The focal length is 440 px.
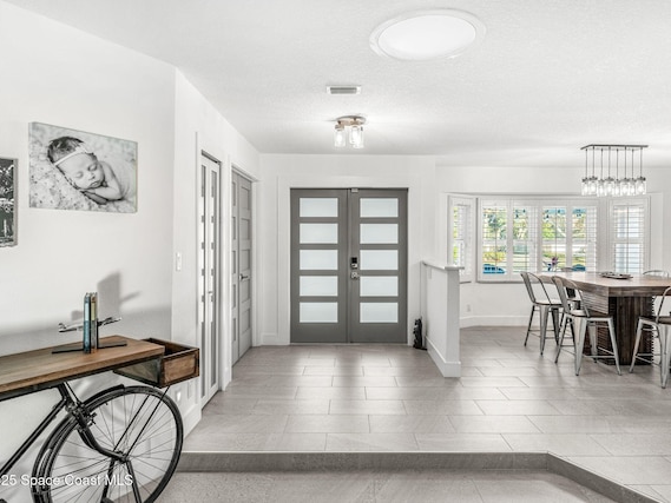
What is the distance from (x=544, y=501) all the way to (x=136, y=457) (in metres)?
2.29

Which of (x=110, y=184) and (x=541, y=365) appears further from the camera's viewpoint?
(x=541, y=365)

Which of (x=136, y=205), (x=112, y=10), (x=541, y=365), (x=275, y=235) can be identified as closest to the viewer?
(x=112, y=10)

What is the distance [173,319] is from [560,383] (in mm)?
3399

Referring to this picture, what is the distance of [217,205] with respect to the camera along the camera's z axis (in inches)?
154

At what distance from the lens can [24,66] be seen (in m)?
2.15

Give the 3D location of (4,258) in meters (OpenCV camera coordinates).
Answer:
(-1.51, 0.03, 2.08)

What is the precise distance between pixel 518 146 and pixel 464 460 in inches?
145

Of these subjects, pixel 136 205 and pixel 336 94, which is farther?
pixel 336 94

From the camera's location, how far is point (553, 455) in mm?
2706

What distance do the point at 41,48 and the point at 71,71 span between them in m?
0.16

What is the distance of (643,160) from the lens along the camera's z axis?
5791mm

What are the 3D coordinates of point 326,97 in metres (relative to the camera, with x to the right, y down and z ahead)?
(-0.07, -1.18, 3.40)

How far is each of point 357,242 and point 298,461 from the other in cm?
331

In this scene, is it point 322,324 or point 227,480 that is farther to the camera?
point 322,324

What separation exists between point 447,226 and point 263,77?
4.20 m

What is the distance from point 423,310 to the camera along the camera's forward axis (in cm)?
561

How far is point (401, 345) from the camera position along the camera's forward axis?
562 centimetres

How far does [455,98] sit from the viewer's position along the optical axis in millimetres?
3408

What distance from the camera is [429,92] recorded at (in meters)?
3.28

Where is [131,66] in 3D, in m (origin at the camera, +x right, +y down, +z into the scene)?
(-1.18, -1.07, 2.62)

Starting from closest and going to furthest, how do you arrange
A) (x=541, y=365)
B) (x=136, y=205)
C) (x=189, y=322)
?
(x=136, y=205)
(x=189, y=322)
(x=541, y=365)

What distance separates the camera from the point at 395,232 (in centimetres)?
573
